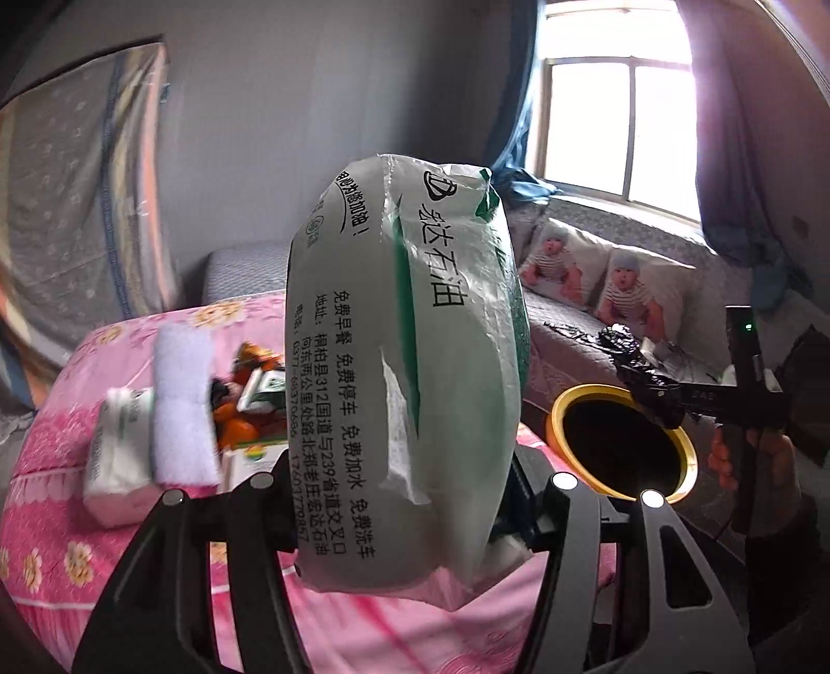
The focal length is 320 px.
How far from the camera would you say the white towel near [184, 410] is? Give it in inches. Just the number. 8.9
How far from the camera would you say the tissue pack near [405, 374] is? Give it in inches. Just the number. 2.9
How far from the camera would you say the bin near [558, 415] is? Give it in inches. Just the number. 17.1
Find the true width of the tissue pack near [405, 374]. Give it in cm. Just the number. 6.3
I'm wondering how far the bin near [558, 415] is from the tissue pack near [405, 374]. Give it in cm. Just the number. 43.5
